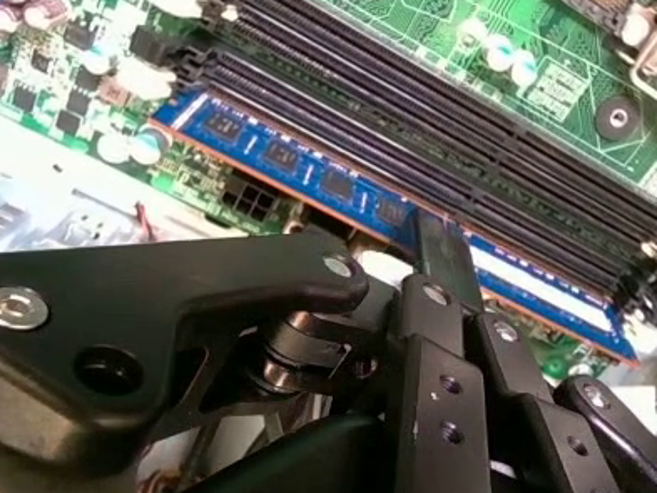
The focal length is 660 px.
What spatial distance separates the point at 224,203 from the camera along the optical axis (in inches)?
7.32

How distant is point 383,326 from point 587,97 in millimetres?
95

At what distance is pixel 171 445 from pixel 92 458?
0.197m

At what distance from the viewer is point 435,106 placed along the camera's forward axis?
16.9cm

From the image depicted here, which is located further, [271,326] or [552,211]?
[552,211]

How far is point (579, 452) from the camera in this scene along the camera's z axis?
0.092 metres

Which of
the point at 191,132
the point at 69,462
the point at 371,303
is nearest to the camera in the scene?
the point at 69,462

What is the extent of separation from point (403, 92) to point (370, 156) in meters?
0.019

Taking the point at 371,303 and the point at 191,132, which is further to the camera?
the point at 191,132

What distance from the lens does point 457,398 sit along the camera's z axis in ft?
0.301

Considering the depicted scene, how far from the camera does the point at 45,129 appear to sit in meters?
0.189

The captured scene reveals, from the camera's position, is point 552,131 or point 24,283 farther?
point 552,131

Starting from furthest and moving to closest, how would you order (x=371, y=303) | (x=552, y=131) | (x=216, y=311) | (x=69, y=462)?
1. (x=552, y=131)
2. (x=371, y=303)
3. (x=216, y=311)
4. (x=69, y=462)

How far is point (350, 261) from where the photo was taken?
119mm

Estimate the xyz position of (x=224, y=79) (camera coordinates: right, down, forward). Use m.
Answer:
(-0.025, -0.041, 0.169)

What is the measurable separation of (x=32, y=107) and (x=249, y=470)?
0.146 meters

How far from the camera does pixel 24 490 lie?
0.216ft

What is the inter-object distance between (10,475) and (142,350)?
0.056 ft

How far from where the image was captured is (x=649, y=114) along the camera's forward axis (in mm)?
169

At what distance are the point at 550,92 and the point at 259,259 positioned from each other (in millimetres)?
103

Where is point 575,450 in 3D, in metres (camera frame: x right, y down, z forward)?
(0.036, 0.030, 0.092)

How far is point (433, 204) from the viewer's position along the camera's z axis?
0.595 ft

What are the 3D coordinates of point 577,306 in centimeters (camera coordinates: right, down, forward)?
(7.3, 1.8, 18.8)
